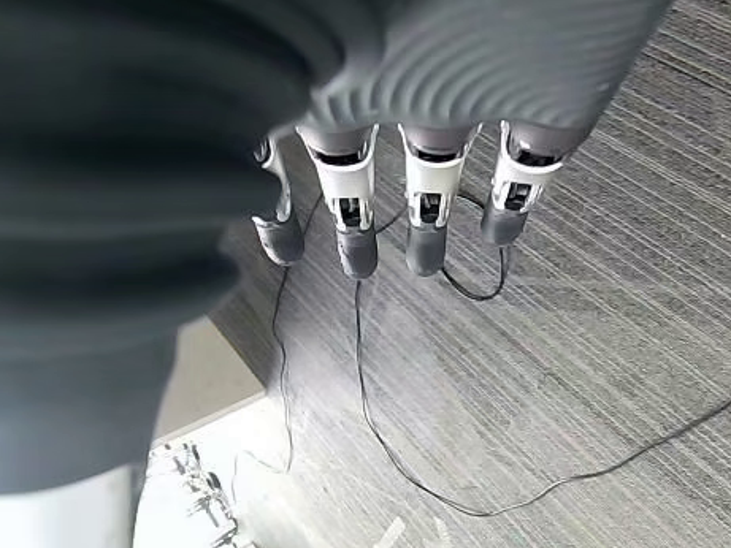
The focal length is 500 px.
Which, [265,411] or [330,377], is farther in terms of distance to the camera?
[265,411]

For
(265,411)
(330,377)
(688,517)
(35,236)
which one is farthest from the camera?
(265,411)

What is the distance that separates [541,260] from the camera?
0.790m

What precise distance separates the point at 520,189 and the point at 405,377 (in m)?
1.008

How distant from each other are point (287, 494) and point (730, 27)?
1.940 metres

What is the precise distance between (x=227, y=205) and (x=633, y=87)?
0.714m

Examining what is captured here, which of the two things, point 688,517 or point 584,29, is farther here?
point 688,517

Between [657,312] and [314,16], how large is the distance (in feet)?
2.465

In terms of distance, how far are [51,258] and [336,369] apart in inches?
52.57

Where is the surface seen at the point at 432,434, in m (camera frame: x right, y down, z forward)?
(0.154, 0.371, 1.114)

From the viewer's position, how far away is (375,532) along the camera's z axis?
1.474m

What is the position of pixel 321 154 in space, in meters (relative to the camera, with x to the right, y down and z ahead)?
(-0.010, -0.026, 0.115)

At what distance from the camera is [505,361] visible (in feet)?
2.940

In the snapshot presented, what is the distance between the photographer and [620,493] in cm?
78.6

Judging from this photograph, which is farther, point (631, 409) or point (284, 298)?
point (284, 298)

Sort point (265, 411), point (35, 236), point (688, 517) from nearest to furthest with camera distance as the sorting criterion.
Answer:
point (35, 236), point (688, 517), point (265, 411)

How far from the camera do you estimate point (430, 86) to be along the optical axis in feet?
0.262

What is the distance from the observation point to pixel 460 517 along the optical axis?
3.698ft

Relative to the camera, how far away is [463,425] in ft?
3.369

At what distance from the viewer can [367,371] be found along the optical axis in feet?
4.071

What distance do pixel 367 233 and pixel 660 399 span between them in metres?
0.704

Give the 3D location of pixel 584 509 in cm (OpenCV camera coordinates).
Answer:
(39.4, 42.2, 84.7)

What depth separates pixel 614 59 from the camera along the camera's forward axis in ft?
0.267
